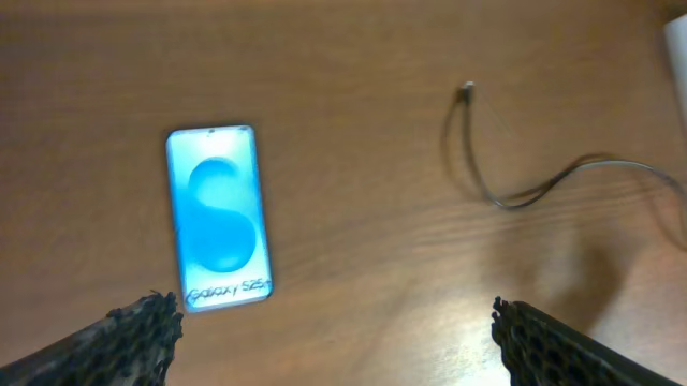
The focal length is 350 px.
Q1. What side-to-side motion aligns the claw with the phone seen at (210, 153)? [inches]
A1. About 4.7 inches left, I think.

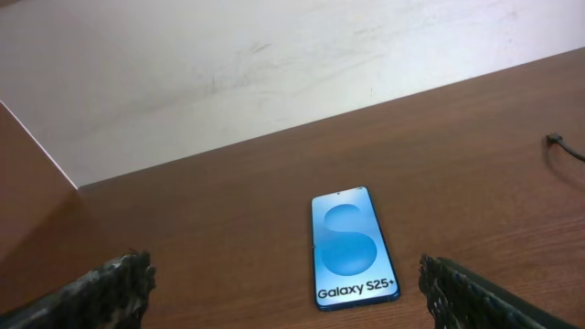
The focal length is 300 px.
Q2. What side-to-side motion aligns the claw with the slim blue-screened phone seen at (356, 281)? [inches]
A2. About 2.3 inches right, I think.

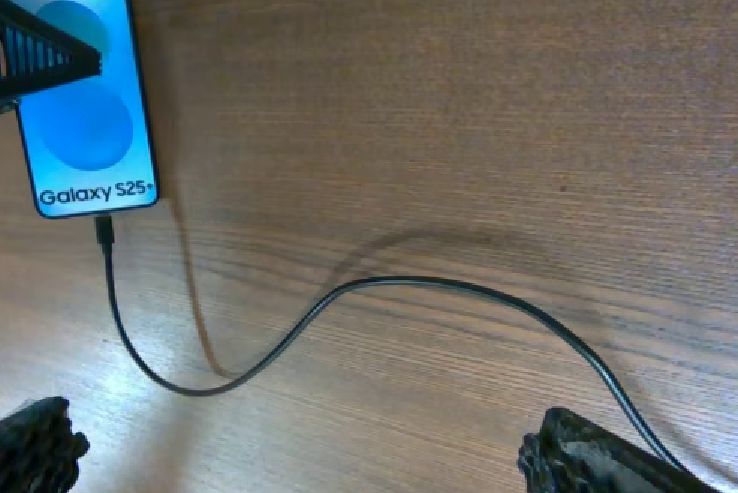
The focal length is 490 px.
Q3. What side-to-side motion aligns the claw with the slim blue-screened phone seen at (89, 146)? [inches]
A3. About 5.6 inches left, I think.

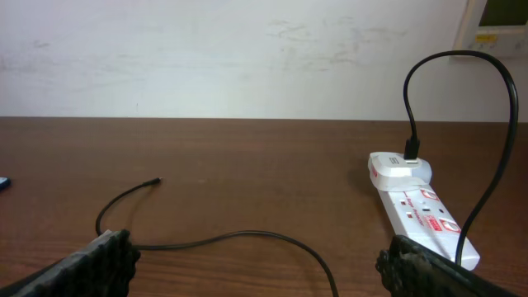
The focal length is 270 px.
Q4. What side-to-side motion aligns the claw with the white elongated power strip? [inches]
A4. About 7.1 inches right, I think.

